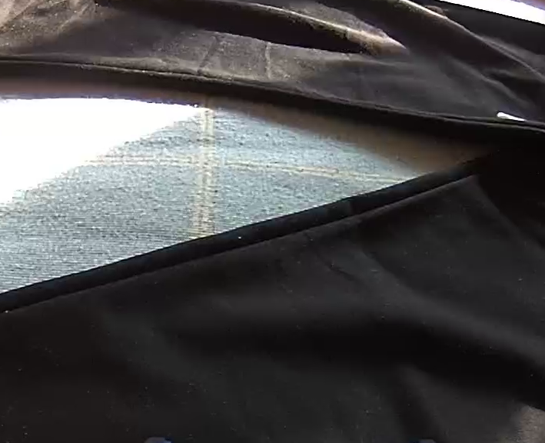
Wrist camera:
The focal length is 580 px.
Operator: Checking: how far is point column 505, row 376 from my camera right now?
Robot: 23.2 cm
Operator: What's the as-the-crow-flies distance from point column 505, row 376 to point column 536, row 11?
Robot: 56.9 cm
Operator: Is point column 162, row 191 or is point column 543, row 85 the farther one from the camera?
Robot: point column 543, row 85
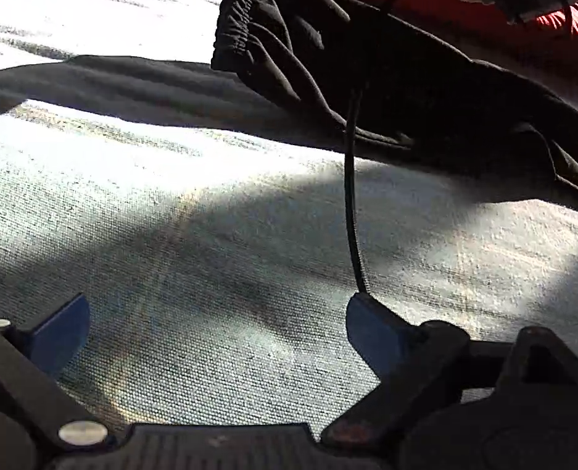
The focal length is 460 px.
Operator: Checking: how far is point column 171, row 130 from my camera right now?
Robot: 26.9 cm
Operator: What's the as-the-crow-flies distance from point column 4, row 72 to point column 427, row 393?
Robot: 32.5 cm
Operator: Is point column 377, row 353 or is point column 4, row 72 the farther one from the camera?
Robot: point column 4, row 72
